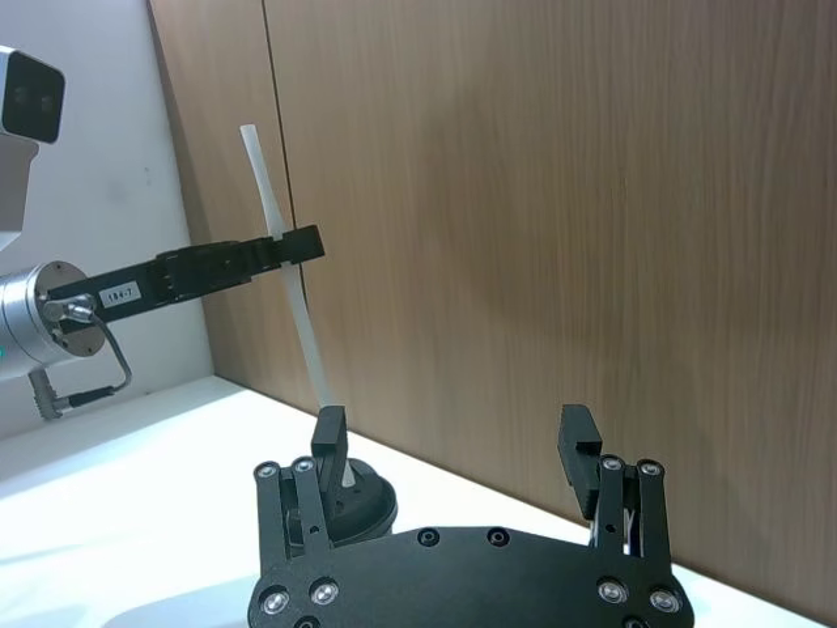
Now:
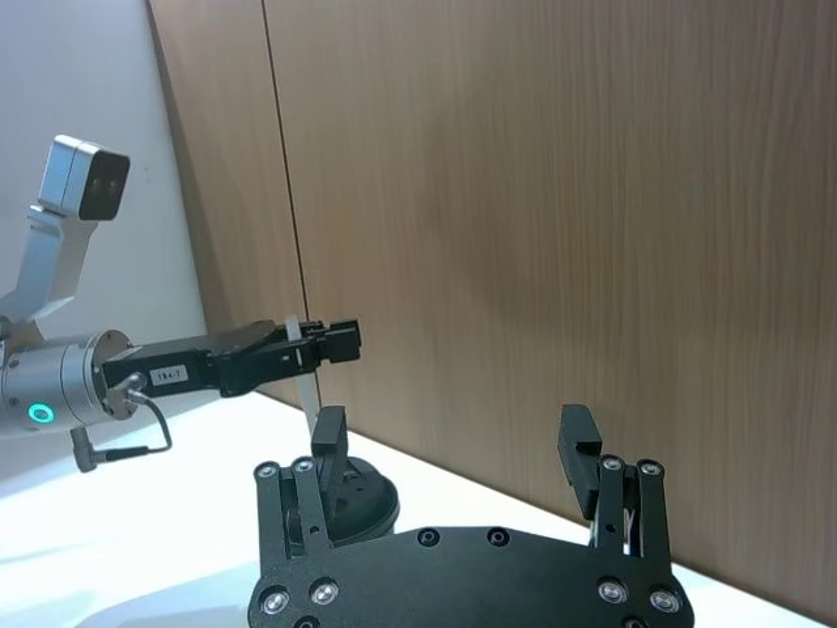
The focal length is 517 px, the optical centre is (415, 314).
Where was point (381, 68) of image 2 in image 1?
[380, 68]
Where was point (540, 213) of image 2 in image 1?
[540, 213]
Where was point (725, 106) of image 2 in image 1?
[725, 106]
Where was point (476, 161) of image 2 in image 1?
[476, 161]
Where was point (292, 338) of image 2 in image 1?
moved
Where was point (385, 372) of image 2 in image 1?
[384, 372]
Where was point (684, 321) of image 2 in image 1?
[684, 321]
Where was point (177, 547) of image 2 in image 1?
[176, 547]
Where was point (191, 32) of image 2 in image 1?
[191, 31]
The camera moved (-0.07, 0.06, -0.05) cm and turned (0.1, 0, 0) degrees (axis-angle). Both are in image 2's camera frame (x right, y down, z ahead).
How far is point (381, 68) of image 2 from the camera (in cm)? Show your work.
Match in image 1: (380, 68)
Lens distortion: small
Without the rotation = (380, 68) rotated by (-0.1, 0, 0) degrees = (380, 69)
Parallax in x = 380 − 381 = -1 px, too small to triangulate
Depth by eye ≈ 47.1 cm
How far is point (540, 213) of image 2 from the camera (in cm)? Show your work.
Match in image 1: (540, 213)
Lens distortion: small
Without the rotation = (540, 213) rotated by (-0.1, 0, 0) degrees = (540, 214)
Parallax in y = 214 − 213 = 1 px, too small to triangulate
Depth by eye ≈ 38.6 cm
